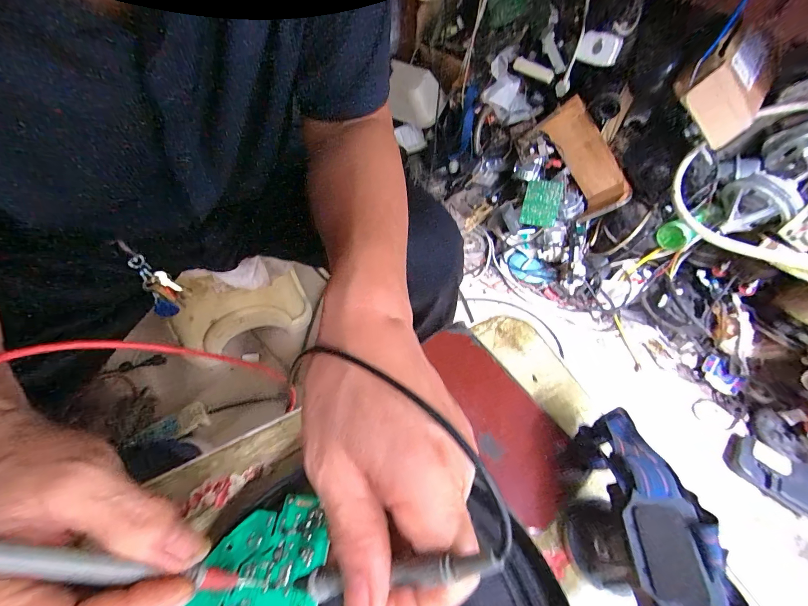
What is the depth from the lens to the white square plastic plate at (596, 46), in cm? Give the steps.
Opposite edges: (579, 42), (619, 55)
Physical span across the line of sight: about 9.6 cm
Apparent span = sqrt((619 - 579)^2 + (55 - 42)^2) = 42 px
Focal length: about 340 px
Depth = focal length * physical span / apparent span = 340 * 9.6 / 42 = 77.7 cm
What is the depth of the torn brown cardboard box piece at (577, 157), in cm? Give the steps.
Opposite edges: (556, 108), (609, 211)
Physical span across the line of sight: about 31.3 cm
Apparent span = sqrt((609 - 556)^2 + (211 - 108)^2) = 116 px
Depth = focal length * physical span / apparent span = 340 * 31.3 / 116 = 91.7 cm
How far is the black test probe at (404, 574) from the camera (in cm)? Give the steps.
Opposite edges: (305, 588), (497, 557)
Physical span across the line of sight: about 8.2 cm
Apparent span = sqrt((497 - 305)^2 + (588 - 557)^2) = 194 px
Depth = focal length * physical span / apparent span = 340 * 8.2 / 194 = 14.4 cm
